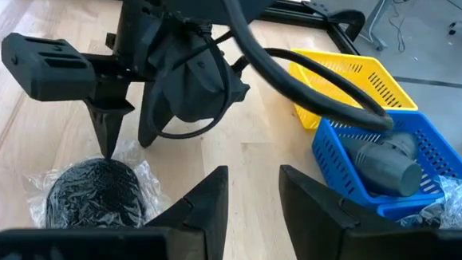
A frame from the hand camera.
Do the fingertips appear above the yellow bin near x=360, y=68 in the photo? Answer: no
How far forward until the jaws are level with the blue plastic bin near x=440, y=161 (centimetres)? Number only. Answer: 17.0
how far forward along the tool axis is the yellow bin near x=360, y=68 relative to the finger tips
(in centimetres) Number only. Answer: 31.3
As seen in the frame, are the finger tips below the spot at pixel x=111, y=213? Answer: no
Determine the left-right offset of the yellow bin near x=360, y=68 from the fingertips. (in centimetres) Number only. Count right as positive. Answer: 19.5
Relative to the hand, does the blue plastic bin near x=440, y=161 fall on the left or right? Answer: right
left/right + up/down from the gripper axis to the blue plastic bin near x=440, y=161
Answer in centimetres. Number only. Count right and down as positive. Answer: [23.5, 8.1]
